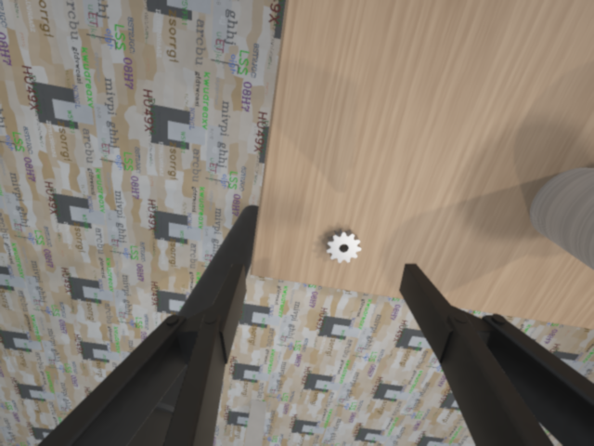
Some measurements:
From the viewpoint of this photo, the gear at <345, 249> is 0.22 m away.
Seen from the camera, the point at <76, 207> lies at a depth of 0.91 m.
The point at <24, 116> appears at a camera distance of 0.80 m.
The point at <379, 347> sits 1.14 m from the camera.
